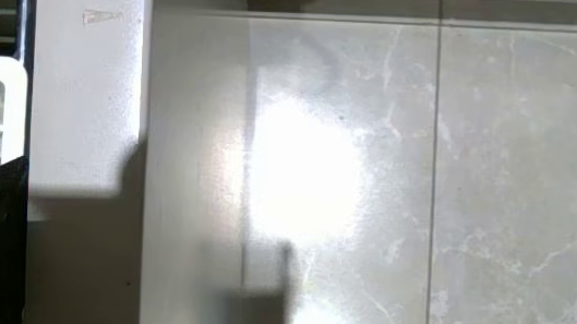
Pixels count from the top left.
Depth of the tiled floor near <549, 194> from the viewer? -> 90.2 cm
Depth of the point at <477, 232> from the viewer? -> 89.7 cm
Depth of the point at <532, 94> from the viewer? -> 90.5 cm
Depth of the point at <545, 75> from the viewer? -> 90.6 cm
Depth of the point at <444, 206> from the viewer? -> 89.7 cm
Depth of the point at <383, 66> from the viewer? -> 90.0 cm
